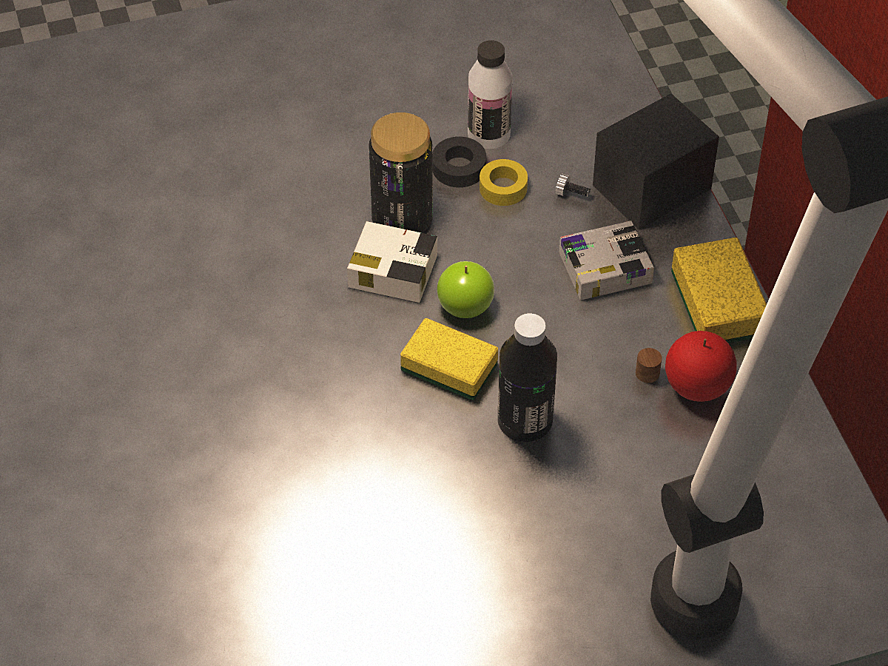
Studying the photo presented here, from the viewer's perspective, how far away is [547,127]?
2.379 m

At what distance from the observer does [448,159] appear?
234.4 cm

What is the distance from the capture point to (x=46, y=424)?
211.3 centimetres

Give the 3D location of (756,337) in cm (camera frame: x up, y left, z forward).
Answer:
(-0.4, -23.8, 157.0)

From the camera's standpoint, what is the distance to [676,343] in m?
2.108

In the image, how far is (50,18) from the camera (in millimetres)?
3875

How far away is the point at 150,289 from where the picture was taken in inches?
87.63

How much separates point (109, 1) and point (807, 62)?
2.702m

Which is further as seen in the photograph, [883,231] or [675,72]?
[675,72]

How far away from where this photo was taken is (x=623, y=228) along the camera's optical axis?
88.36 inches

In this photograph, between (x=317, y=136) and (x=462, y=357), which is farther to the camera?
(x=317, y=136)

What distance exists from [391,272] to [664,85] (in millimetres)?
1678

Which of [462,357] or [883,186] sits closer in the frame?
[883,186]

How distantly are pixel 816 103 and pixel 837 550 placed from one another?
0.759 m

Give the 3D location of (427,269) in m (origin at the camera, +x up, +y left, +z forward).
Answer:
(0.068, 0.018, 2.216)

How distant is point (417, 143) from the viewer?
2172 mm

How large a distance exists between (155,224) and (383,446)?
1.304ft
